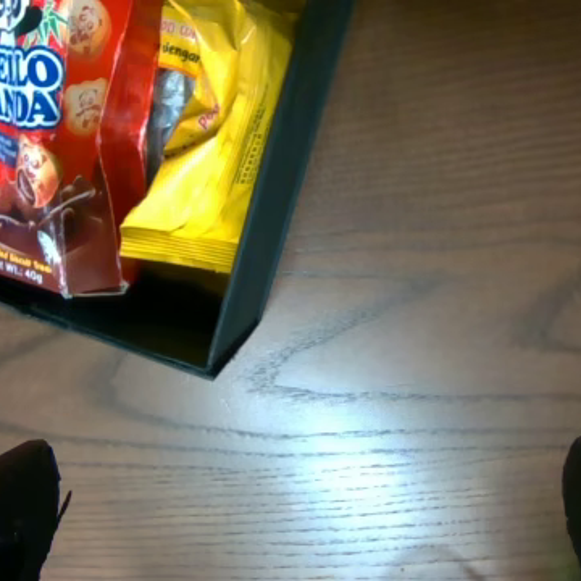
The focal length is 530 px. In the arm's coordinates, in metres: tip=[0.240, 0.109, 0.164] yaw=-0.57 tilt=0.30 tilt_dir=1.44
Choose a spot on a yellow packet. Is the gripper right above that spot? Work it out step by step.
Yellow packet: pixel (228, 37)
Where the gripper would land: (350, 301)
Gap right in the image ≈ -0.041 m
Gap up in the image ≈ 0.106 m
Image right, in the arm's axes = (cos(yaw), sin(yaw)) = (cos(-0.57), sin(-0.57)) = (0.842, -0.540)
Image up, in the arm's axes = (-sin(yaw), cos(yaw)) = (0.540, 0.842)
Move = gap right * image right + gap up * image up = -0.041 * (0.842, -0.540) + 0.106 * (0.540, 0.842) = (0.023, 0.111) m
Goal = tip + move = (0.240, 0.109) + (0.023, 0.111) = (0.263, 0.220) m
Length of the move = sqrt(0.023^2 + 0.111^2) = 0.113 m
Lined up (within 0.02 m)? 0.113 >= 0.02, so no
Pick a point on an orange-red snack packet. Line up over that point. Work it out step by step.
Orange-red snack packet: pixel (58, 55)
Where the gripper would land: (350, 301)
Gap right in the image ≈ -0.096 m
Gap up in the image ≈ 0.099 m
Image right, in the arm's axes = (cos(yaw), sin(yaw)) = (cos(-0.57), sin(-0.57)) = (0.842, -0.540)
Image up, in the arm's axes = (-sin(yaw), cos(yaw)) = (0.540, 0.842)
Move = gap right * image right + gap up * image up = -0.096 * (0.842, -0.540) + 0.099 * (0.540, 0.842) = (-0.027, 0.135) m
Goal = tip + move = (0.240, 0.109) + (-0.027, 0.135) = (0.213, 0.244) m
Length of the move = sqrt((-0.027)^2 + 0.135^2) = 0.138 m
Lined up before moving (within 0.02 m)? 0.138 >= 0.02, so no
